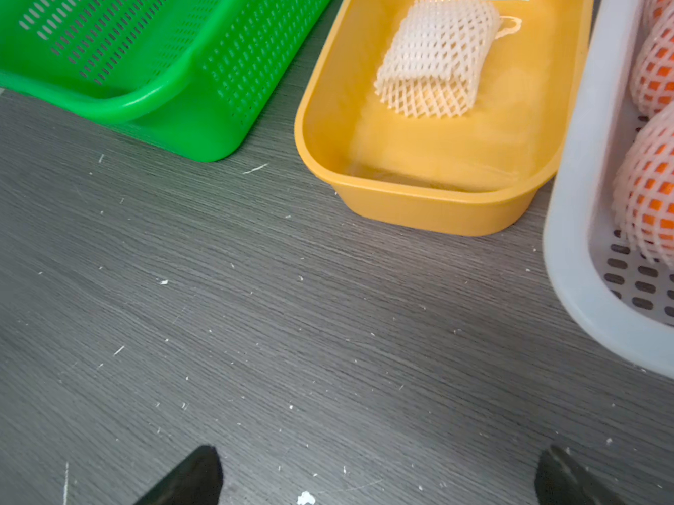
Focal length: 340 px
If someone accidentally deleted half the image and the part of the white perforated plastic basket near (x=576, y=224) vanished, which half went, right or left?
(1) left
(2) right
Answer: (2)
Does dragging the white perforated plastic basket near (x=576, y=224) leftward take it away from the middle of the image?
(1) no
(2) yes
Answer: (1)
